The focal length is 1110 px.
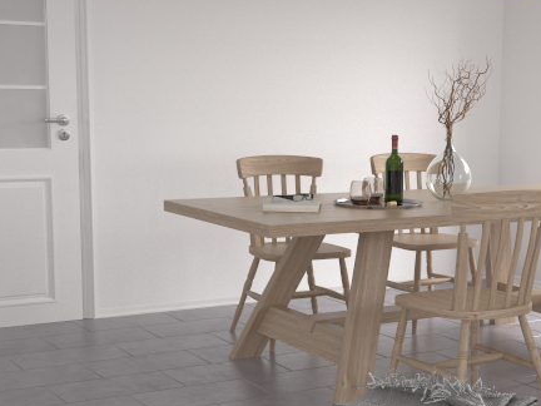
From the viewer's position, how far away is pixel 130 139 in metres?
6.11

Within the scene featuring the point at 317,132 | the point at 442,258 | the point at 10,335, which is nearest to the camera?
the point at 10,335

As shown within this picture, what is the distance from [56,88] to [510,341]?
8.70ft

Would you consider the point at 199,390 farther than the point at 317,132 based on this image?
No

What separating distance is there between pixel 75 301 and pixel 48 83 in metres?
1.14

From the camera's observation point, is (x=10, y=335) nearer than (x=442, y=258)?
Yes

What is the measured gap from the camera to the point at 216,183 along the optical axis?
637 centimetres

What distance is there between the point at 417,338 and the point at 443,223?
4.06ft

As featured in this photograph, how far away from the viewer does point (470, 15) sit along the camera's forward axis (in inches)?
278

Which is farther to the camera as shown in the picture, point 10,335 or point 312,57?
point 312,57

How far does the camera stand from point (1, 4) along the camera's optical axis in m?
5.78

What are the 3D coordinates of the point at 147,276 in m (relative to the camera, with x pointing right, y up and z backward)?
(-0.67, -0.41, -6.23)

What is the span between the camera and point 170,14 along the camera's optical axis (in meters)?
6.15

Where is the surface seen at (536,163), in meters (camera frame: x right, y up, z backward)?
(1.69, 0.26, -6.95)

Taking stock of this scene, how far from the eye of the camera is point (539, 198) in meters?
3.96

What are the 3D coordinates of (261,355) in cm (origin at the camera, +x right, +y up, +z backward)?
(-4, -72, -524)

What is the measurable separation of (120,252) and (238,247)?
0.70m

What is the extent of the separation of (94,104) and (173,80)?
46 centimetres

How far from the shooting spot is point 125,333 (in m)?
5.73

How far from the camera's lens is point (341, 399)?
434 centimetres

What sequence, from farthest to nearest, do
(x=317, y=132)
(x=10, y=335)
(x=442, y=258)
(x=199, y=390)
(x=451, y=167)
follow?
(x=442, y=258), (x=317, y=132), (x=10, y=335), (x=451, y=167), (x=199, y=390)

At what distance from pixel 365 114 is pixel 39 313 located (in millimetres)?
2242

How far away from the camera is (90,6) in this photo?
234 inches
